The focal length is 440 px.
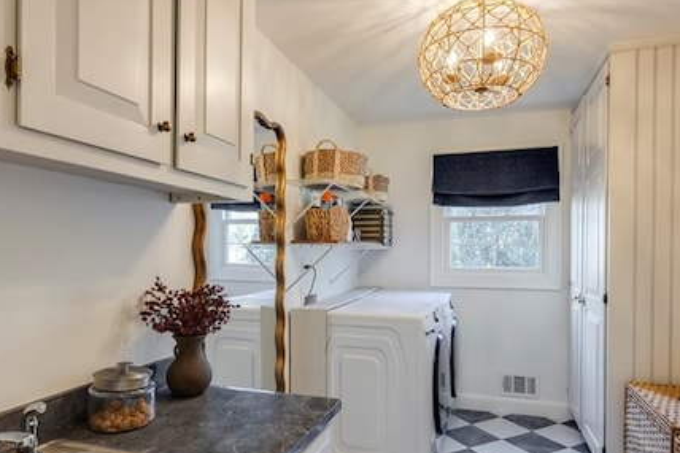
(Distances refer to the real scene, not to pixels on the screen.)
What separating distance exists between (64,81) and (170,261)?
793 mm

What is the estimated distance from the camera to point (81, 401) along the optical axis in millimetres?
1148

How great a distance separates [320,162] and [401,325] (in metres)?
1.00

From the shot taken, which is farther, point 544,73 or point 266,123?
point 544,73

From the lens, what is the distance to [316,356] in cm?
237

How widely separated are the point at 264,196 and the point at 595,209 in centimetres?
199

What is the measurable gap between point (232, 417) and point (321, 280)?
1718 mm

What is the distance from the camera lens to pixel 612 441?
228cm

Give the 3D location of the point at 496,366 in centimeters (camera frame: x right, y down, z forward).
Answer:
(128, 114, 346)

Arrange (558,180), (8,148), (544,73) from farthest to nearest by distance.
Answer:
(558,180), (544,73), (8,148)

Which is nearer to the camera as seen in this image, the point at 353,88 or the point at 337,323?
the point at 337,323

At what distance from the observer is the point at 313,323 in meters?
2.39

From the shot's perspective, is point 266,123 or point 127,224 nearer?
point 127,224

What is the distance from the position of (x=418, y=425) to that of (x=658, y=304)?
1425 millimetres

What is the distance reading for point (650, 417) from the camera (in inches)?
74.4

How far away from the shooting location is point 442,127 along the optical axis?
12.2ft

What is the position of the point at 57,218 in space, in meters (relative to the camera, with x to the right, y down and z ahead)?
(-0.72, -0.02, 1.13)

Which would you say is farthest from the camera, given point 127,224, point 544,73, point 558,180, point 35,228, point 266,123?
point 558,180

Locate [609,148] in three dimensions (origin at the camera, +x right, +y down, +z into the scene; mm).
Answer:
(1478, -421, 2403)

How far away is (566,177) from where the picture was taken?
3.40 meters

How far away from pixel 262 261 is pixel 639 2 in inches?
81.5

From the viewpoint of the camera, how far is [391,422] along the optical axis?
90.4 inches

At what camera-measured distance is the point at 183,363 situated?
1.35 m
